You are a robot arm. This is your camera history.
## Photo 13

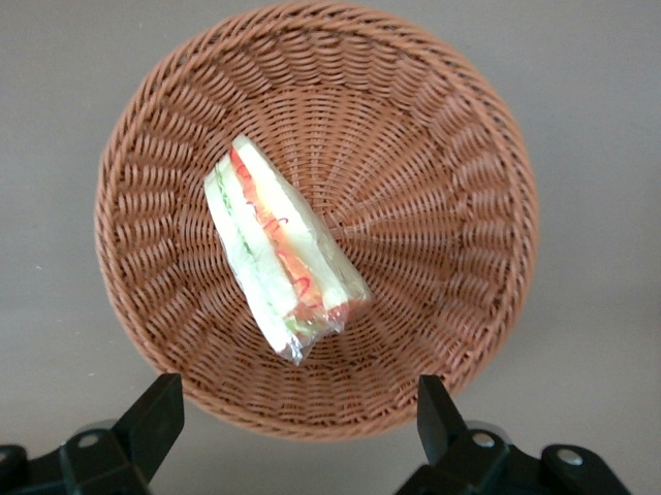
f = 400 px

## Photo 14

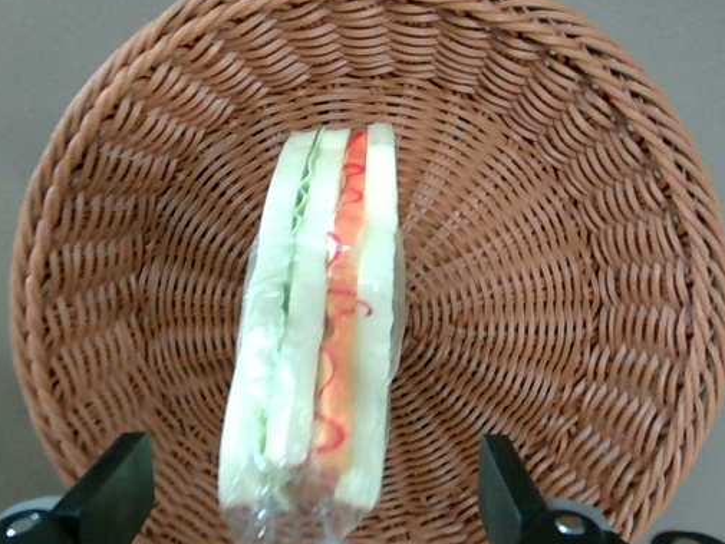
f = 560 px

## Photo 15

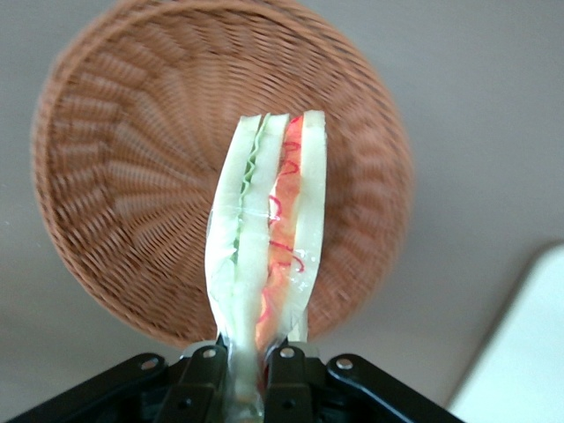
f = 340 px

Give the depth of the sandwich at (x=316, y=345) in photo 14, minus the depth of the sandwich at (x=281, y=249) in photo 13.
-4.1cm
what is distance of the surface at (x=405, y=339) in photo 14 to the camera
26.9cm
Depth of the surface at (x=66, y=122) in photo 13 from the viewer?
30.6cm
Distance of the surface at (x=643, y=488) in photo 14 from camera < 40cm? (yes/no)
yes
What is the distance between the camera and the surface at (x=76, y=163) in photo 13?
31.1cm
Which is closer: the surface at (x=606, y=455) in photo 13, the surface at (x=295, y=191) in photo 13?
the surface at (x=295, y=191) in photo 13
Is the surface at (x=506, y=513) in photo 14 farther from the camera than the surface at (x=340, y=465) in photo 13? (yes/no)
no
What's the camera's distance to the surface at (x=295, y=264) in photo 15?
13.8cm
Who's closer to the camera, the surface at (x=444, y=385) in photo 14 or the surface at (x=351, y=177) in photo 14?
the surface at (x=351, y=177) in photo 14
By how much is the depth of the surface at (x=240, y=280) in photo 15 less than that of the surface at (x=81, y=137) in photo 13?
17.4cm
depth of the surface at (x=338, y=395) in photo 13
30.5cm
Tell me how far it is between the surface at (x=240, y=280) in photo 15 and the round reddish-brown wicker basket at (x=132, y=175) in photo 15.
22.1cm
